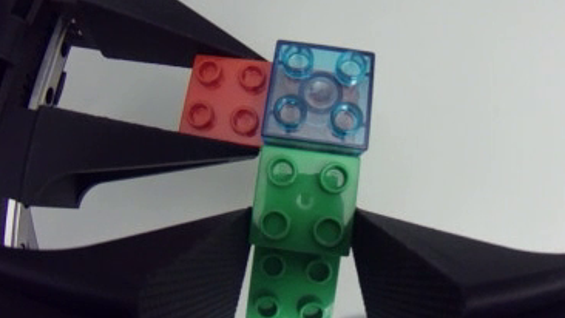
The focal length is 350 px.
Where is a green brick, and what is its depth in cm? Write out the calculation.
Location: (300, 227)
Edges: (298, 250), (311, 152)
Size in the image = sqrt((311 - 298)^2 + (250 - 152)^2) = 99 px
Real size ≈ 2.9 cm
Distance from the camera = focal length * real size / size in the image = 350 * 2.9 / 99 = 10.3 cm
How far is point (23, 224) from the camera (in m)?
0.089
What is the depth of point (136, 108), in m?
0.339
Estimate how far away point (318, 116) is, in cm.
9.9
